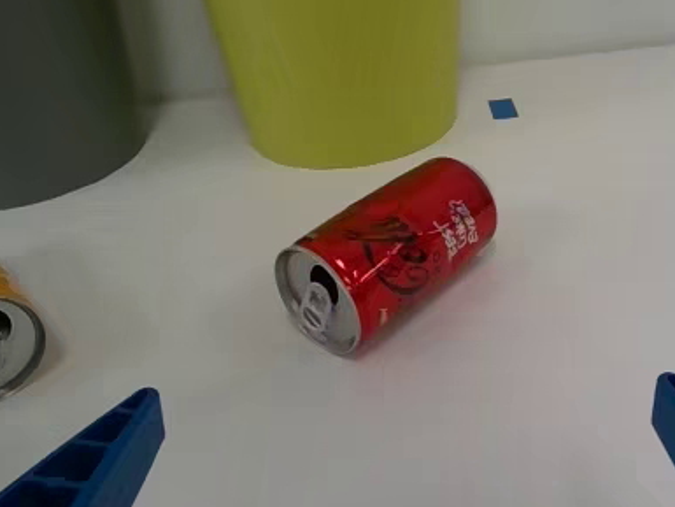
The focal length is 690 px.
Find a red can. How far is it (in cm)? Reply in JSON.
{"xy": [358, 272], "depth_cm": 28.2}
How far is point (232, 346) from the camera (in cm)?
31.7
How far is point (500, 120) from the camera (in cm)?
51.3
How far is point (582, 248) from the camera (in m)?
0.361
